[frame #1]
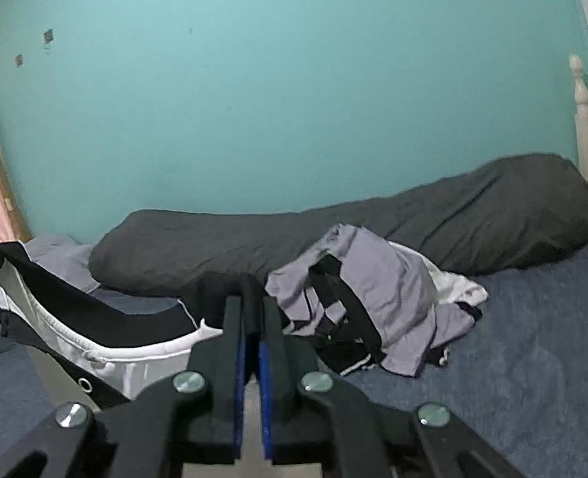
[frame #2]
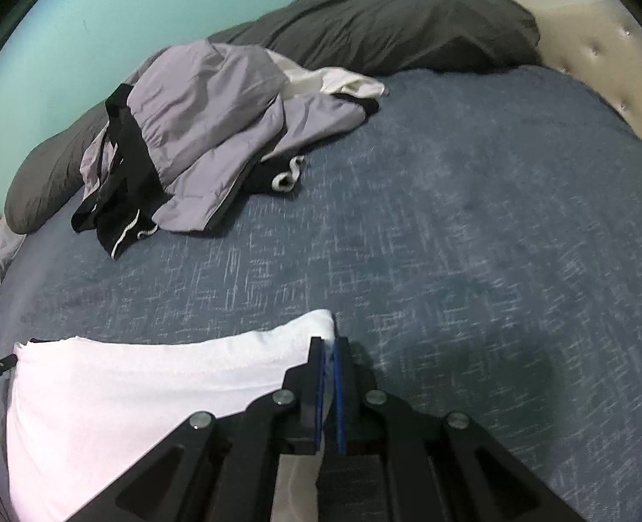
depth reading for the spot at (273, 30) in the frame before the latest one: 1194 millimeters
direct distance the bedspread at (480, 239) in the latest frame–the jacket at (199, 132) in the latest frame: 290 millimeters
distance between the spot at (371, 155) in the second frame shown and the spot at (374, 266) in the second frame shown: 129 millimeters
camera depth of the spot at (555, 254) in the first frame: 925 millimeters
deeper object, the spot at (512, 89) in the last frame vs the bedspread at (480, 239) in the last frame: The spot at (512, 89) in the last frame
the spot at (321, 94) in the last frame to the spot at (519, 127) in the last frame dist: 266 millimeters
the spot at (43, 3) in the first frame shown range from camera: 1313 millimeters
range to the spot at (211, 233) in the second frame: 212 millimeters
